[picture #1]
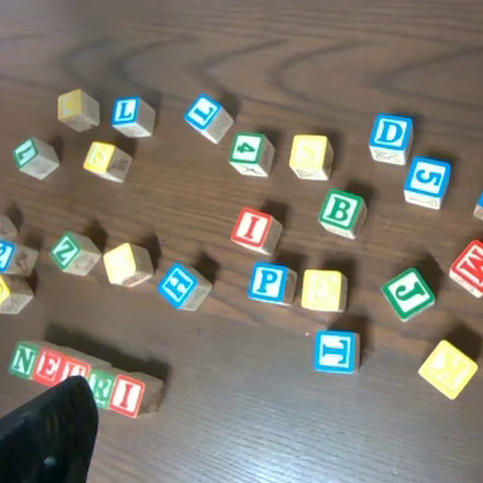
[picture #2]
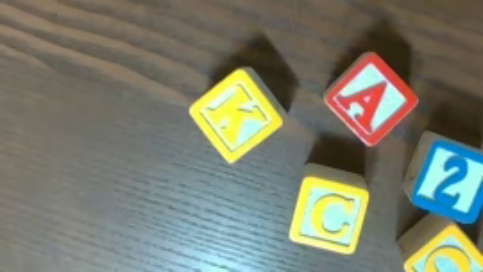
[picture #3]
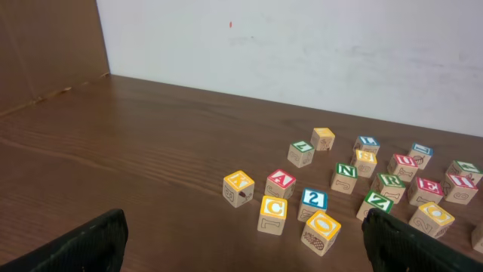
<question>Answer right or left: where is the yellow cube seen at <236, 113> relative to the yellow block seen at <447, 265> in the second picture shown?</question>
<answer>left</answer>
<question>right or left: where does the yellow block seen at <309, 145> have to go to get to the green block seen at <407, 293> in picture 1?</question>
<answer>right</answer>
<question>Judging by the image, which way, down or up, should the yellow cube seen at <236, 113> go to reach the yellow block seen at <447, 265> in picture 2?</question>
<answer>down</answer>
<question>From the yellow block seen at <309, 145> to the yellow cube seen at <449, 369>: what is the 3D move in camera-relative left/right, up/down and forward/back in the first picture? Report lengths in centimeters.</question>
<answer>9.7 cm right / 17.3 cm down / 7.3 cm back</answer>
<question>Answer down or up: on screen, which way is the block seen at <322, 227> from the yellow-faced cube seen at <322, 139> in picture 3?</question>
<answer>down</answer>
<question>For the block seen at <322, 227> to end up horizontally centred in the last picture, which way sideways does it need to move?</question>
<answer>left</answer>
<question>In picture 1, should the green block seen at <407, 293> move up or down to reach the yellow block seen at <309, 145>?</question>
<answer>up</answer>
